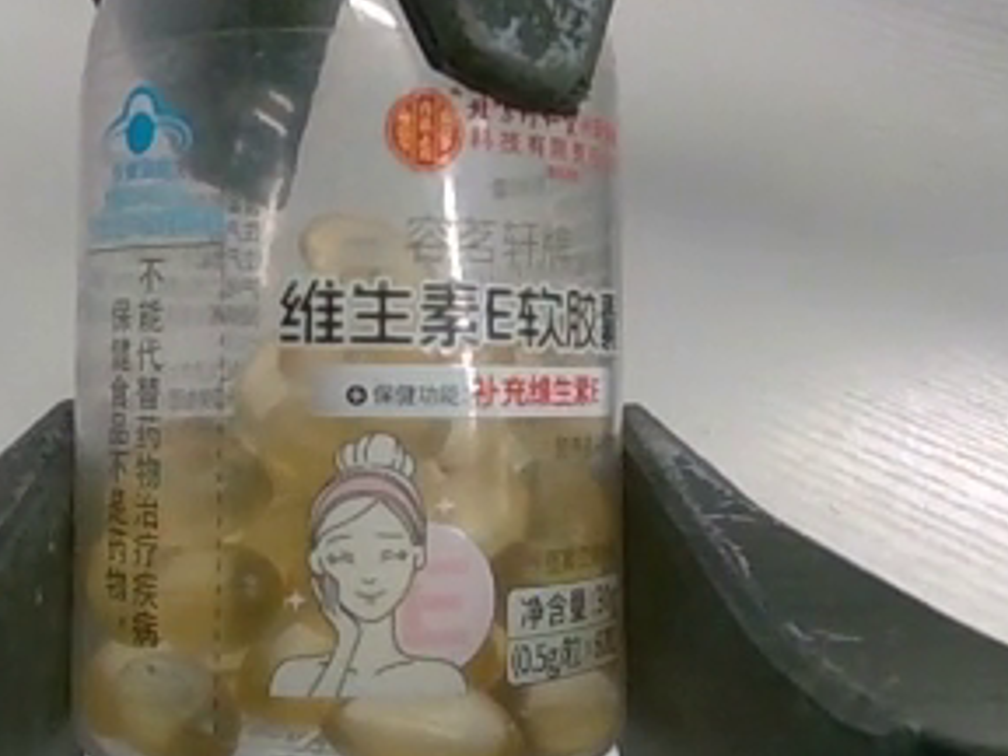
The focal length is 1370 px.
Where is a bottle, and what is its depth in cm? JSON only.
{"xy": [348, 411], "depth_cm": 11.0}
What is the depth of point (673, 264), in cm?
47.2
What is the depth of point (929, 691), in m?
0.073
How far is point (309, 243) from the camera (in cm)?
11.4
